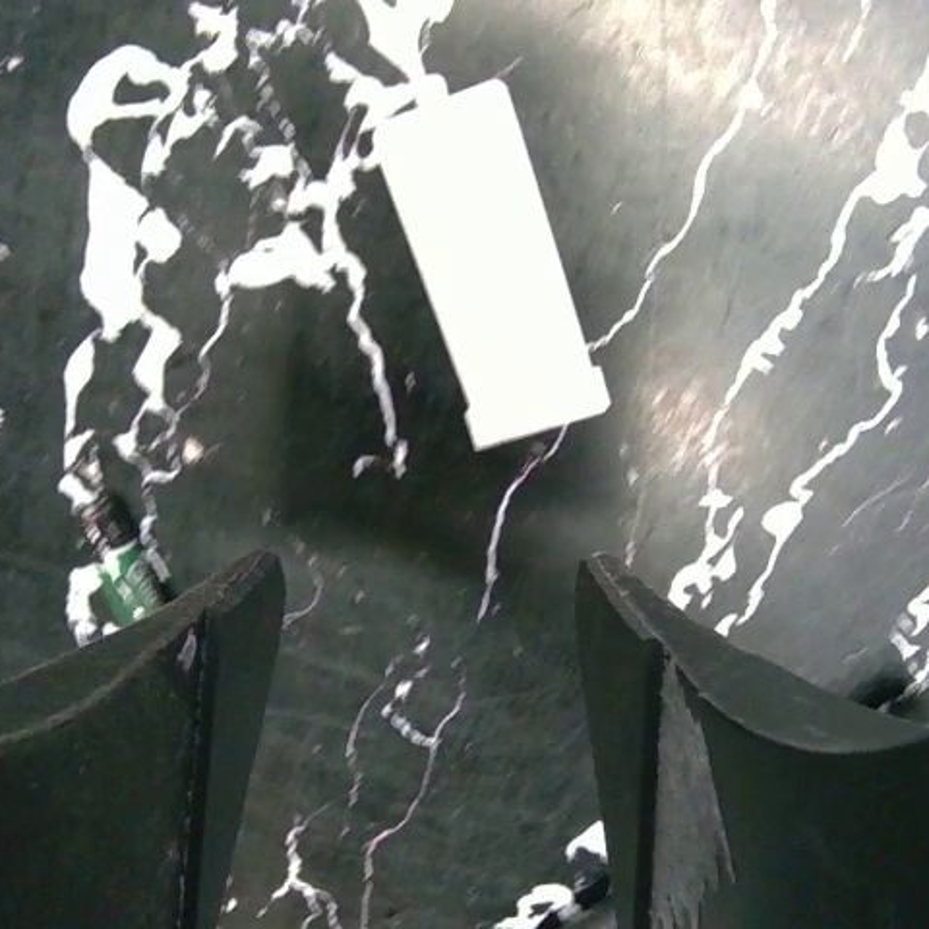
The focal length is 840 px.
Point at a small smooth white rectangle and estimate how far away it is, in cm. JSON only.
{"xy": [451, 153], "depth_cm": 14.7}
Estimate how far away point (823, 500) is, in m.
0.172
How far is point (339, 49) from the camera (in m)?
0.141
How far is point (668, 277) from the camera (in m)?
0.155
